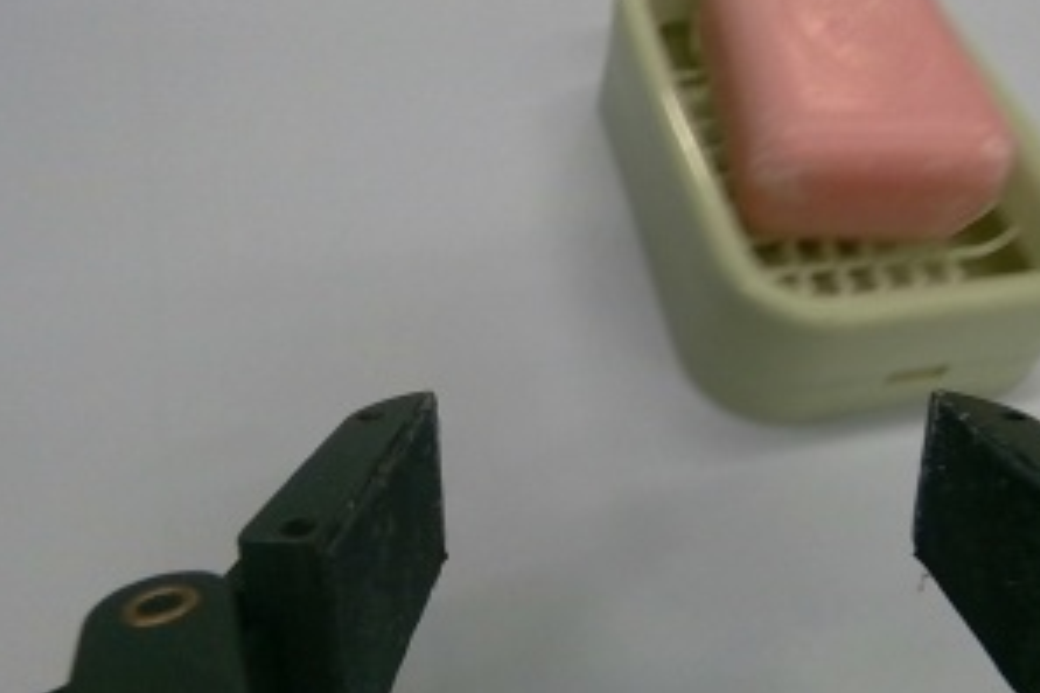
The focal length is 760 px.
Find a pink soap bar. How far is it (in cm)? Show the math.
Location: (863, 124)
Edge pixels: (719, 108), (996, 108)
Size in the image = 996 - 719 = 277 px
Real size ≈ 5.5 cm
Depth = focal length * real size / size in the image = 760 * 5.5 / 277 = 15.1 cm
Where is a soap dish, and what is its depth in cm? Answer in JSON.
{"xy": [828, 327], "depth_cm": 13.6}
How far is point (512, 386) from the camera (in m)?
0.159
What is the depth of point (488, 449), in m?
0.151
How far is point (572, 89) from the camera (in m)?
0.215
